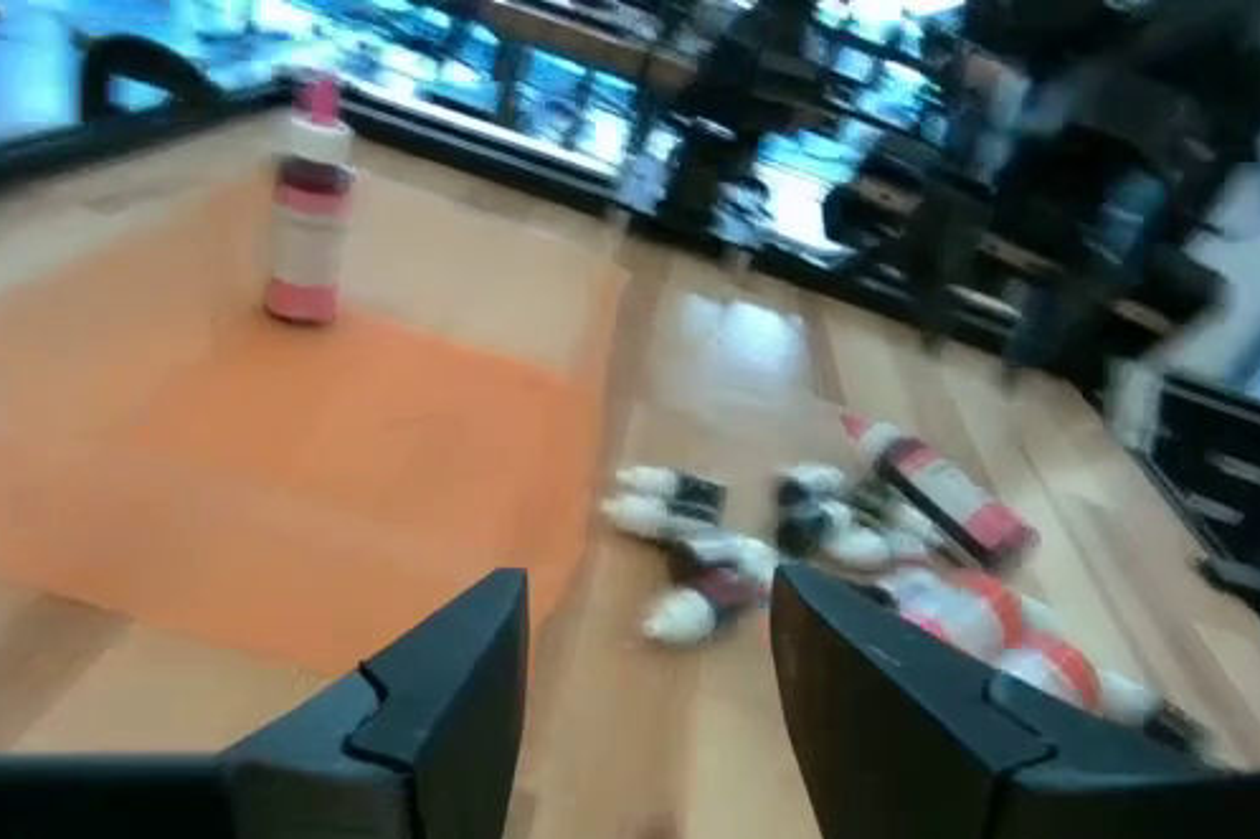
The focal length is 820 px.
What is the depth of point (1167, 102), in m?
0.356
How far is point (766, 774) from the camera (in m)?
0.266
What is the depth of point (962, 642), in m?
0.300
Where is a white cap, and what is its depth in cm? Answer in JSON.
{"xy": [318, 138], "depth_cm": 36.3}
